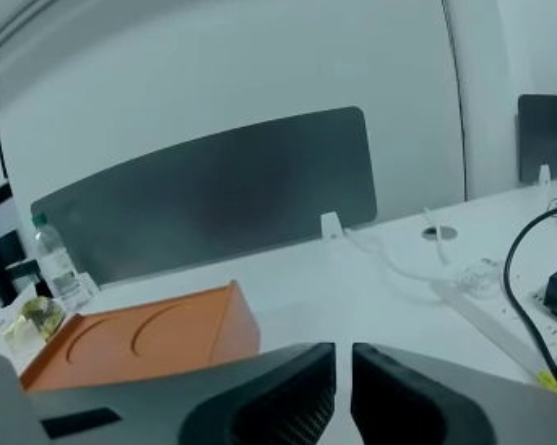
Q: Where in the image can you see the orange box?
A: (138, 338)
